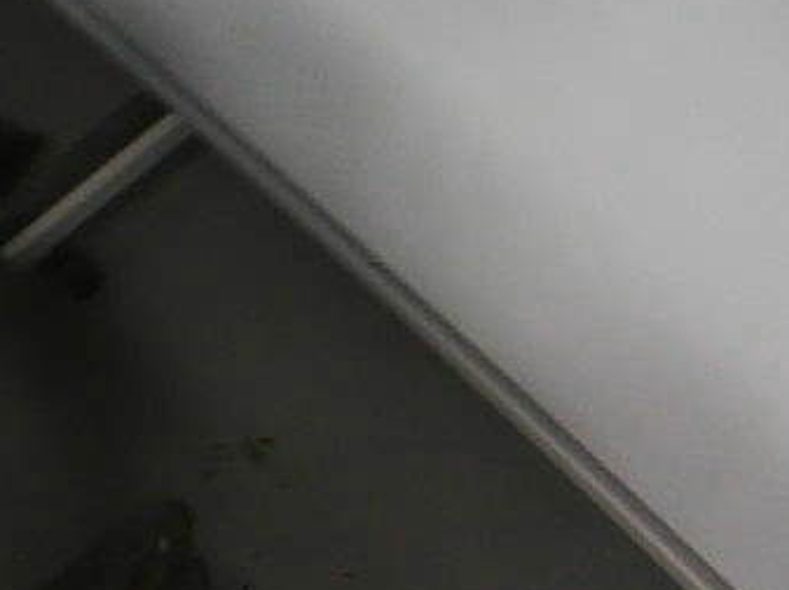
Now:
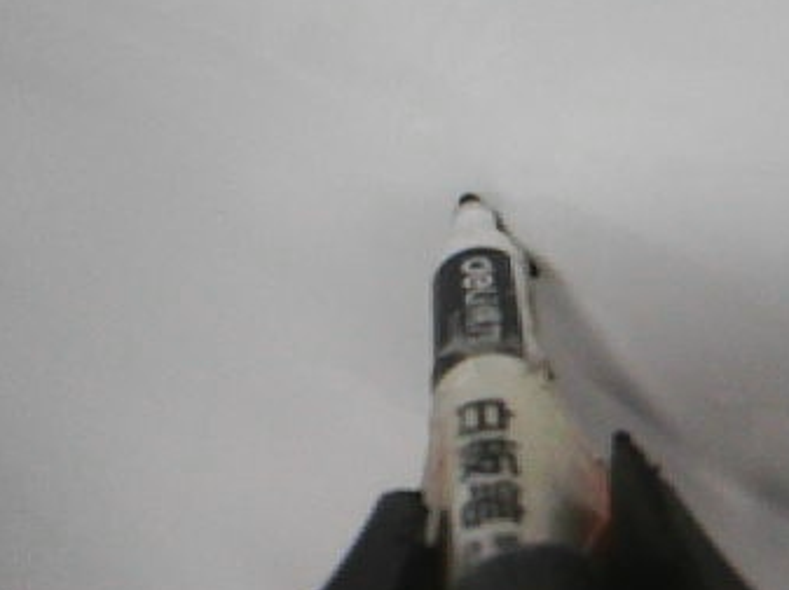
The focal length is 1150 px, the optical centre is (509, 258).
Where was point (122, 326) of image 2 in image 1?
out of view
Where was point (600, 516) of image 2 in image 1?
on the gripper
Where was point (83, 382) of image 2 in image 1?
out of view
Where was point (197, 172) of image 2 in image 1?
out of view
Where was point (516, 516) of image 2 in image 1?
on the gripper
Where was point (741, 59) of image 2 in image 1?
out of view
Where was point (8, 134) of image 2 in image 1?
out of view
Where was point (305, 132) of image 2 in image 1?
out of view
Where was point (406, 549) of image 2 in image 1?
on the gripper
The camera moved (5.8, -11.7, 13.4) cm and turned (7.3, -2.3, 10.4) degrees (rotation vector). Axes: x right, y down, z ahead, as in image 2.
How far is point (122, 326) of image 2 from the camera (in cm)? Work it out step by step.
Match in image 1: out of view, so can't triangulate
Estimated depth ~ 30.3 cm
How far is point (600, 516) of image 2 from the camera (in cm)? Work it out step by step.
Match in image 1: it moves with the camera, so can't triangulate
Estimated depth ~ 11.1 cm
